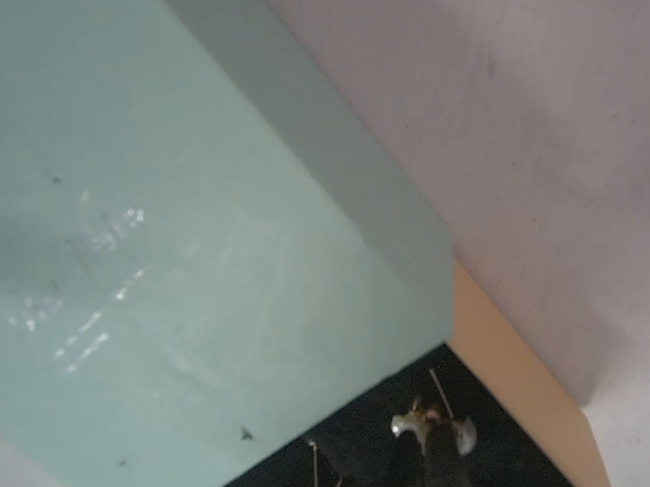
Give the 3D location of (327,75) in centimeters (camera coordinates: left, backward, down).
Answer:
(-0.1, -9.5, -3.5)

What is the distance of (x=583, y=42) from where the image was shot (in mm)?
81

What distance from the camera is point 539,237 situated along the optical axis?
100 millimetres

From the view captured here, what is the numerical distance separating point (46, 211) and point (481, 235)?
8.7cm

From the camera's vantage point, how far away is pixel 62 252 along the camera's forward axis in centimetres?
7.7

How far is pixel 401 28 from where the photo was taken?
0.287 ft

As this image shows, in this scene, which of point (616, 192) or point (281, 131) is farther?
point (616, 192)

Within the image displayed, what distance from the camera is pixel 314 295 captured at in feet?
0.233

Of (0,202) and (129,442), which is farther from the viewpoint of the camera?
(129,442)

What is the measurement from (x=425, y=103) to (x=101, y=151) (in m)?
0.063

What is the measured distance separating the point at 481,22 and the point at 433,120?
2.2cm

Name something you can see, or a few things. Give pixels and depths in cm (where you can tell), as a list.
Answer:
- pearly flower earring (403, 424)
- tan drawer (530, 389)
- mint-green sleeve (82, 136): 6.7 cm

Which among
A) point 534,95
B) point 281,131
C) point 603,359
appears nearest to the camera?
point 281,131

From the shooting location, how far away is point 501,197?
98mm

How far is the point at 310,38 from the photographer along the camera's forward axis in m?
0.093

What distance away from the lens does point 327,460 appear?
0.119 metres

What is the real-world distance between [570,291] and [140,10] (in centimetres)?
10.6

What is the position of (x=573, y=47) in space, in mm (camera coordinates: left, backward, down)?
(-52, -82, -38)
